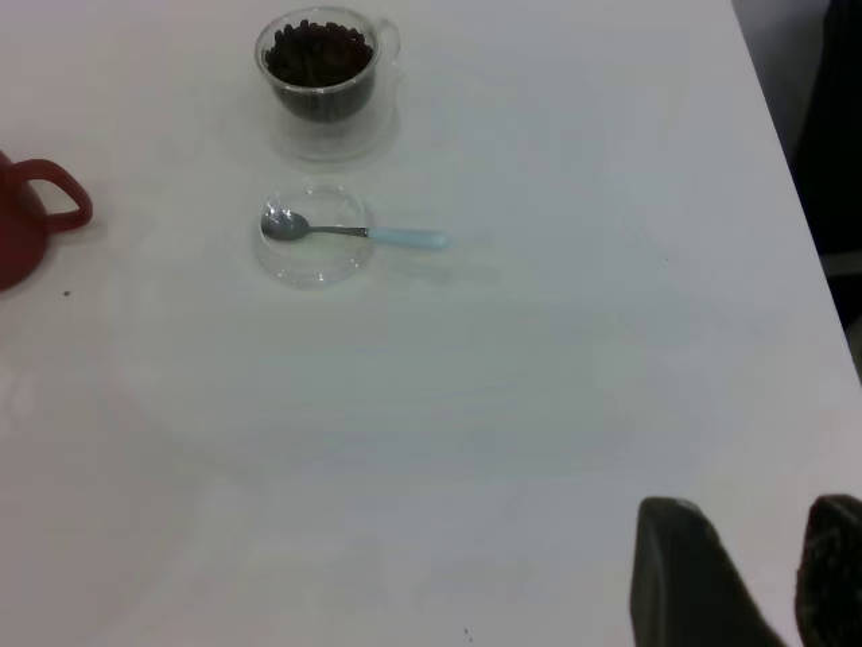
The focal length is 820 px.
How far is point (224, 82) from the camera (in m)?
0.667
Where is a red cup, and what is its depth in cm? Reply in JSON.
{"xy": [28, 225], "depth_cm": 52.5}
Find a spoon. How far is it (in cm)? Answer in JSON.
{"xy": [283, 225], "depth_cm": 57.9}
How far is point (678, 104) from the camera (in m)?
0.637
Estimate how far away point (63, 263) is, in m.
0.578
